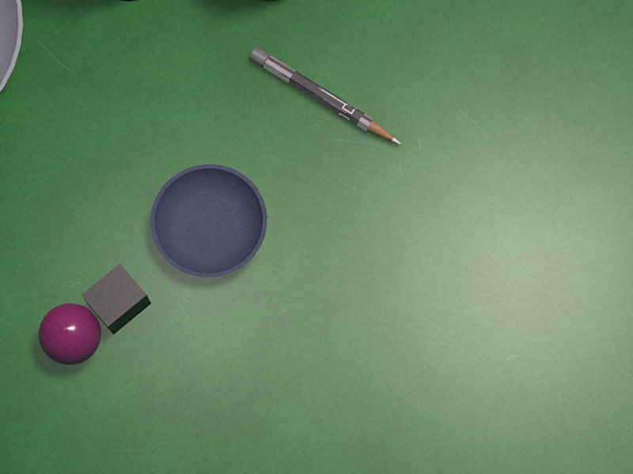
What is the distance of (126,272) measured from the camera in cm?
108.4

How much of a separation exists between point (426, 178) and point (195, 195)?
166 millimetres

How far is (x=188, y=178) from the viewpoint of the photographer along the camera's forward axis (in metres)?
1.12

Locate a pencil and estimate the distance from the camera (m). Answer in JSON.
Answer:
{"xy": [319, 93], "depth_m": 1.137}

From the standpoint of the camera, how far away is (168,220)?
44.03 inches

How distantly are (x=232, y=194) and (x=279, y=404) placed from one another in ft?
0.50

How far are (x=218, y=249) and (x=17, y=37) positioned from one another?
0.677ft

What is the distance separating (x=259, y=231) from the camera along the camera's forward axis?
110.8cm

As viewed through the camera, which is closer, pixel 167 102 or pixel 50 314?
pixel 50 314

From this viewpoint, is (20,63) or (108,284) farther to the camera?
(20,63)

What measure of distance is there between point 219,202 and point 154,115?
8.2cm

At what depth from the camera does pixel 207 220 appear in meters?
1.12

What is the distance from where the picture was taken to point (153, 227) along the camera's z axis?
1.10 meters

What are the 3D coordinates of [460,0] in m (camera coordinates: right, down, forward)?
(0.106, -0.175, 1.165)

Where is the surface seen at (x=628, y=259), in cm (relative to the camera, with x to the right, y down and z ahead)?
(22.2, 1.6, 112.0)

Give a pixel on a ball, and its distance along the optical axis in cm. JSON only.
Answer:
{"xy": [70, 333], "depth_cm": 106.4}

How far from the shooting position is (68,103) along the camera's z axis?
3.759 ft

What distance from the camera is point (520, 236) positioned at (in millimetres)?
1124
